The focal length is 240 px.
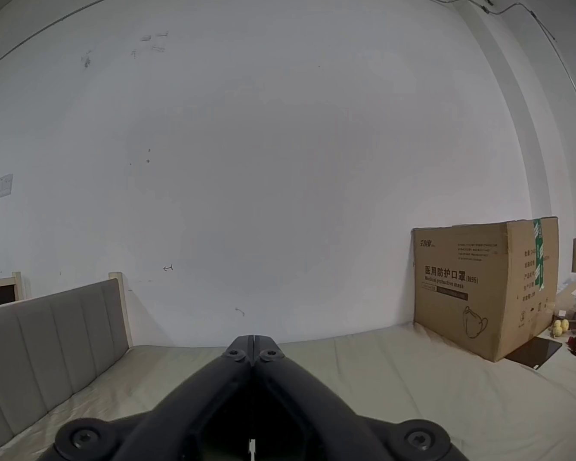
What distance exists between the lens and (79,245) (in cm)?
98.7

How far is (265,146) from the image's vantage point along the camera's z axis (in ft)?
3.736

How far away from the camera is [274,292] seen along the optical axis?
1.114 m

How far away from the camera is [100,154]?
1.024 meters

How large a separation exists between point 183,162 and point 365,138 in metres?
0.941

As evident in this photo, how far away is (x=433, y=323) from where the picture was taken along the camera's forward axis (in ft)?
3.360

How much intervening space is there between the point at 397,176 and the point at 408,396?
3.394ft

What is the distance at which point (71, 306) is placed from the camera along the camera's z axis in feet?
1.953

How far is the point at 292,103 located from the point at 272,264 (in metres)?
0.828

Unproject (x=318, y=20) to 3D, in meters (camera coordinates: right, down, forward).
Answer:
(0.256, -1.373, 1.220)

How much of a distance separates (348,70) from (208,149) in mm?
937

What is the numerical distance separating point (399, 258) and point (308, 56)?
1.235m

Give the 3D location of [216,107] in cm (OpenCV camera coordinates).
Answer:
(-35.2, -63.6, 111.7)

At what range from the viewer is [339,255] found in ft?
3.814

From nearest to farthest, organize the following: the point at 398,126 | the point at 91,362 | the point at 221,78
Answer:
the point at 91,362
the point at 221,78
the point at 398,126

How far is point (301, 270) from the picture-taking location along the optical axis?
3.726 feet

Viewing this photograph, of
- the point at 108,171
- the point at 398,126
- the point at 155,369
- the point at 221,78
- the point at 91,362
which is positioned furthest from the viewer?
the point at 398,126

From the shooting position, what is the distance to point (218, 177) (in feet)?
3.620

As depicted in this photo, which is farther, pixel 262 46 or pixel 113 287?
pixel 262 46

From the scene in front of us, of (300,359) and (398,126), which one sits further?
(398,126)

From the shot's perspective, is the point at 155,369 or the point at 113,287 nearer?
the point at 155,369

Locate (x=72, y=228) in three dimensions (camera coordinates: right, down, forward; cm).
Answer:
(-117.1, -1.4, 98.4)

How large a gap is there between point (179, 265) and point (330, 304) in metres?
0.750
